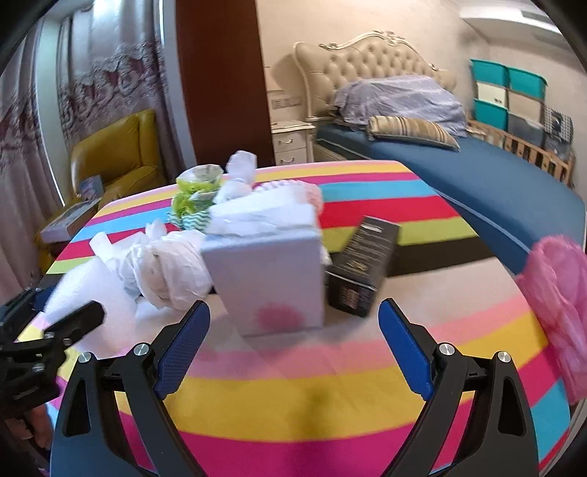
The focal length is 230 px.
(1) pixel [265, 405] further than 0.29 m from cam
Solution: No.
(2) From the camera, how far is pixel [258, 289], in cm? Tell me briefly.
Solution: Looking through the camera, pixel [258, 289] is about 13.1 cm away.
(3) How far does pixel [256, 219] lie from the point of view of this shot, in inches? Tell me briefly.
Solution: Pixel [256, 219] appears at a camera distance of 5.0 in.
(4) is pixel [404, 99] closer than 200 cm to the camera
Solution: Yes.
